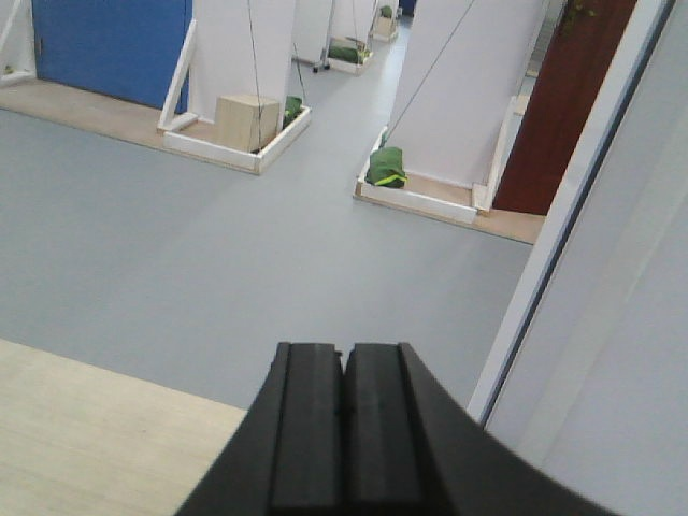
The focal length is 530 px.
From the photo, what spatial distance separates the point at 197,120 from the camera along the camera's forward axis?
3.201 meters

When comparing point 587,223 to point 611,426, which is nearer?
point 587,223

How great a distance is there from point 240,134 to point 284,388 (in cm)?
274.3

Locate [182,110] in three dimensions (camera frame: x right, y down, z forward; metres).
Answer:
(-0.958, -0.775, 3.212)

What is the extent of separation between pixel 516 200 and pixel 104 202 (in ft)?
6.587

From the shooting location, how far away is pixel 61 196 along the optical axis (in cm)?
218.9

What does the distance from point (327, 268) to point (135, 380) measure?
867 millimetres

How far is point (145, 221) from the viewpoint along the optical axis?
6.982 ft

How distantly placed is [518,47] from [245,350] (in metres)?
2.100

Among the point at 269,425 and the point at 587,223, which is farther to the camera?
the point at 587,223

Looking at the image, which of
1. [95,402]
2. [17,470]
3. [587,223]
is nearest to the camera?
[587,223]

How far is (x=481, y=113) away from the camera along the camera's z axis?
9.504 ft

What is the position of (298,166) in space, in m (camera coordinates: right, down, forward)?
(-0.243, -0.405, 2.936)

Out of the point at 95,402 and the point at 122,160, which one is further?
the point at 122,160

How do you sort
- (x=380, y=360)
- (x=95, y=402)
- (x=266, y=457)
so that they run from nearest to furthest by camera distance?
(x=266, y=457) → (x=380, y=360) → (x=95, y=402)

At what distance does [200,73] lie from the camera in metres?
3.096

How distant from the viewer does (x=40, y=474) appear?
3.703 feet

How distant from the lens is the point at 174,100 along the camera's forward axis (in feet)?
9.681

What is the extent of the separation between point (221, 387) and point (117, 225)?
938 mm

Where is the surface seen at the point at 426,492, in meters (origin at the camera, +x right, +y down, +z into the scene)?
(0.012, 0.035, 0.074)

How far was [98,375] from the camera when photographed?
139.5 centimetres

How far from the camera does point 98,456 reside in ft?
3.910

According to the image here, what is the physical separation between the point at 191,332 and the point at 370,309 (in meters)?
0.621
